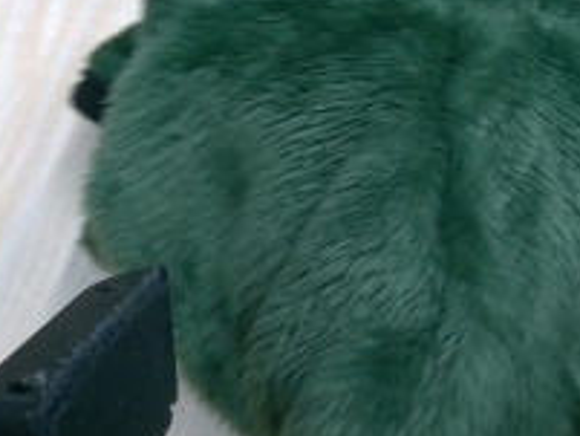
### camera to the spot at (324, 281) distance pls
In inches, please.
4.2

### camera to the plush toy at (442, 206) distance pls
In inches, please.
4.3

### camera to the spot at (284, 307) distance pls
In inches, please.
4.3

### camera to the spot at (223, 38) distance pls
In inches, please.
5.2

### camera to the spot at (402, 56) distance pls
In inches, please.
4.8

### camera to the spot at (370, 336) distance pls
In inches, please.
4.1

